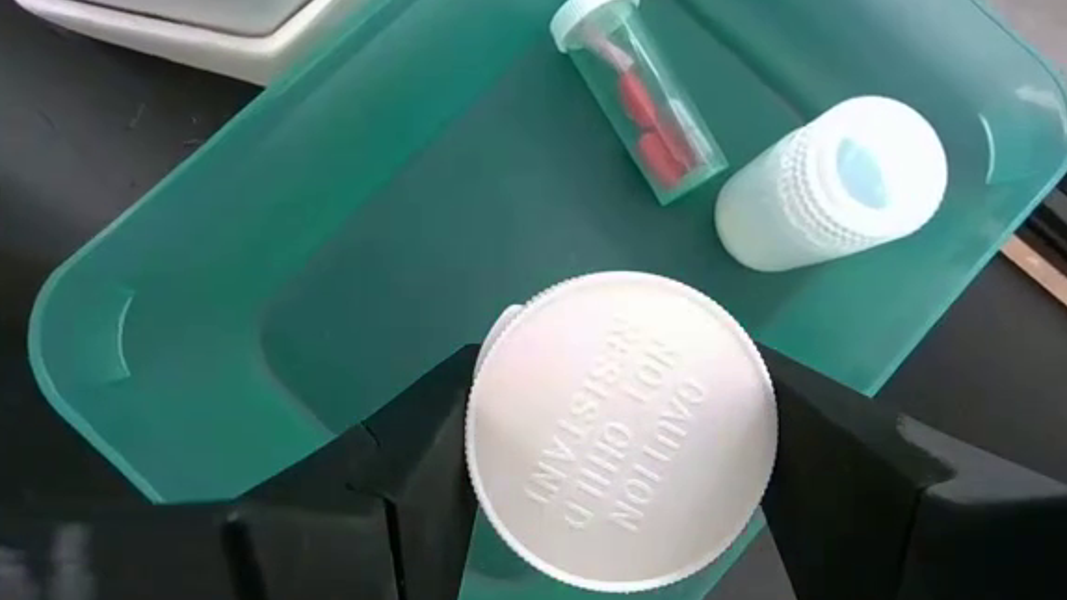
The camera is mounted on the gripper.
required jaw opening for the all-white bottle at column 833, row 184 = 3.1 centimeters.
closer one (the white-capped bottle at column 619, row 428, the all-white bottle at column 833, row 184) = The white-capped bottle.
length estimate for the all-white bottle at column 833, row 184 = 6.1 centimeters.
